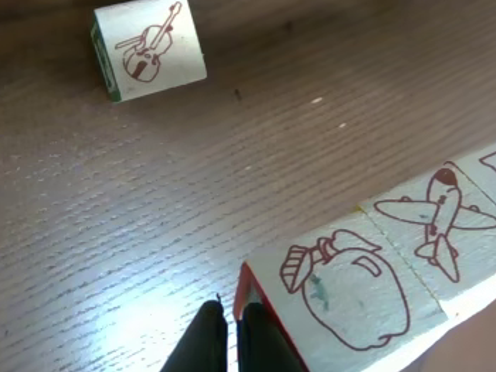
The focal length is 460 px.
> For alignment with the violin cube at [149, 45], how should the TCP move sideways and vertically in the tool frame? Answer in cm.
2.7 cm left, 4.1 cm up
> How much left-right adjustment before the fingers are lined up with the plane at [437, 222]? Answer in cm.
4.5 cm right
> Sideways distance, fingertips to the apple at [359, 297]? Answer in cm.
2.5 cm right
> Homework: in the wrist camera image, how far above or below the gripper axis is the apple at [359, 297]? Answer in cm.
1.0 cm up
